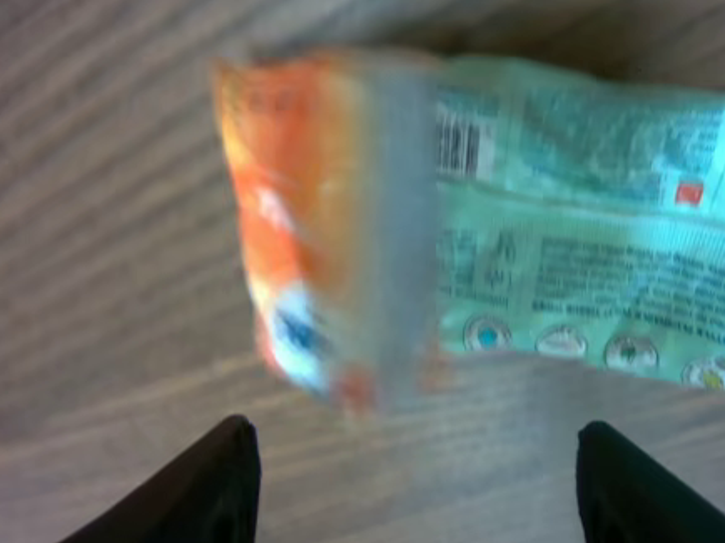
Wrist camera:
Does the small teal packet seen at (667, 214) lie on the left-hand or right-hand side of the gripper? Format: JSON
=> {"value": "right"}
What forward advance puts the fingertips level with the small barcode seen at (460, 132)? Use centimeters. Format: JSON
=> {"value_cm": 4.4}
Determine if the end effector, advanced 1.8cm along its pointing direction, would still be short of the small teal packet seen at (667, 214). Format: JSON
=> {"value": true}
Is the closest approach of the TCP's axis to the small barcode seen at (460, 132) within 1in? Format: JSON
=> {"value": false}
